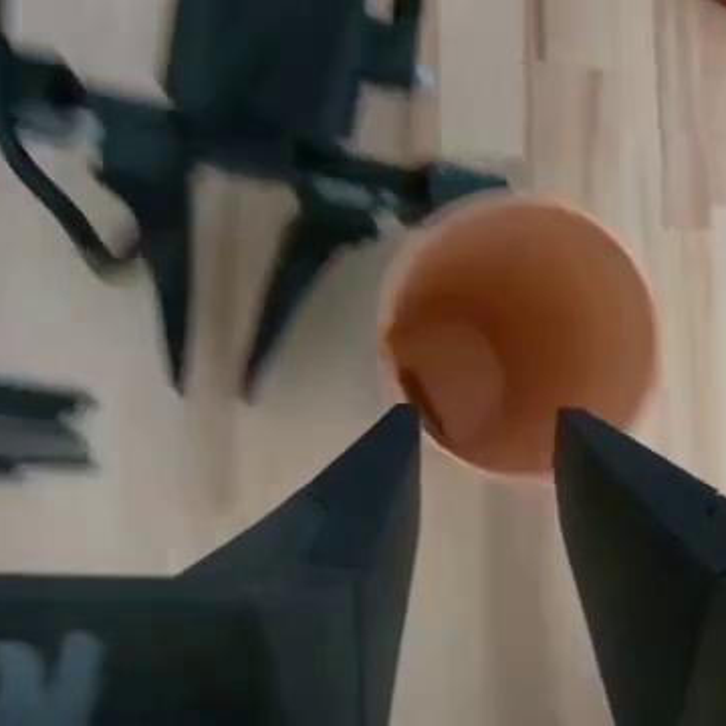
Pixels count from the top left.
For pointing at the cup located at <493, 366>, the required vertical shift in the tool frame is down.
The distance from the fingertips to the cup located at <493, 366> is 18.9 cm.
